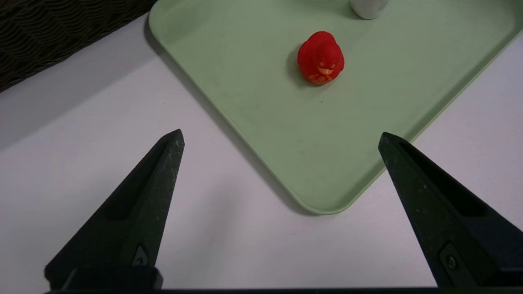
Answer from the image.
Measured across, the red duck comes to 4cm.
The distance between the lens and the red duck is 24cm.
